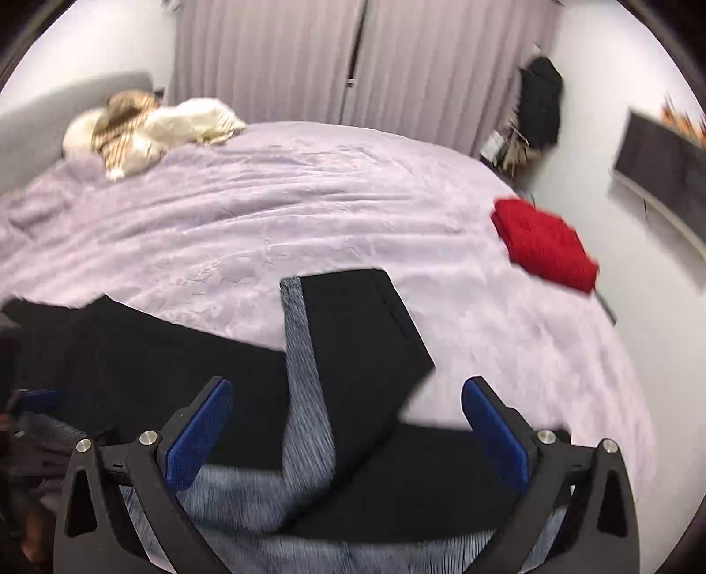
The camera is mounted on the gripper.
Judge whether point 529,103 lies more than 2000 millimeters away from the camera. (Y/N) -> N
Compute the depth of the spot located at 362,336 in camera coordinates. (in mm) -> 284
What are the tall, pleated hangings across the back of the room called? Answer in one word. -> Curtains
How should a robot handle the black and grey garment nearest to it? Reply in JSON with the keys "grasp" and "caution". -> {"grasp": "pinch a loose edge or the folded-over part gently between the fingers", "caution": "lift slowly so the cloth beneath isn't dragged along"}
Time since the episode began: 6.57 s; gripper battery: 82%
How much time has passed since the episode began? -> 6.57 seconds have passed since the episode began.
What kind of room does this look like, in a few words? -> A bedroom
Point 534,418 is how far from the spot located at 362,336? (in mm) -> 226
